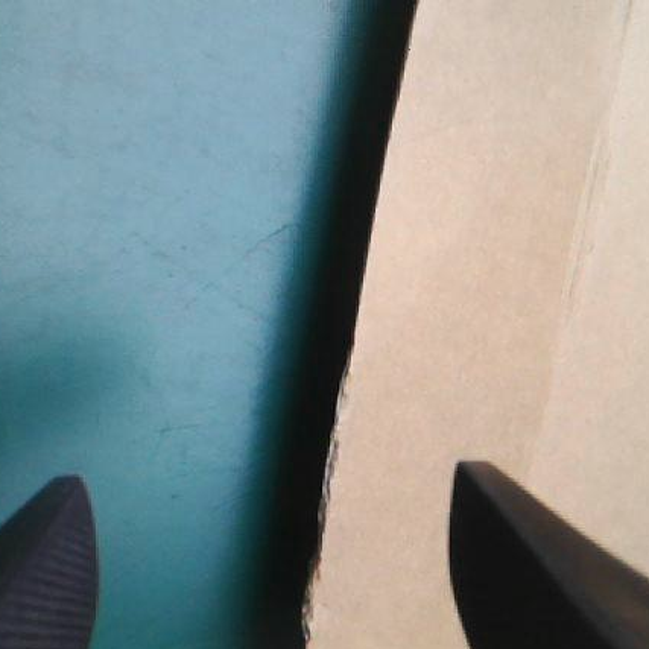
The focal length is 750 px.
Input: From the fingertips, how far forward (along the gripper axis) is the box @ [499, 304] in centimetres?
Output: 13.2
Input: Does the direction the gripper faces take it within 4 centimetres of the box @ [499, 304]?
Output: no
